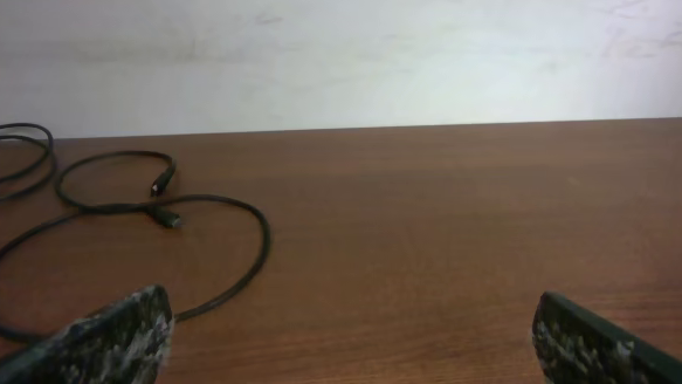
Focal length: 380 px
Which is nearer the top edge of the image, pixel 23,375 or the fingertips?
The fingertips
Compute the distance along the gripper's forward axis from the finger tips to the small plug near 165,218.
Approximately 268 mm
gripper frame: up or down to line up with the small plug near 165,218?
Down
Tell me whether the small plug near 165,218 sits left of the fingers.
Yes
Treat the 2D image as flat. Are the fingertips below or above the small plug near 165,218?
Below
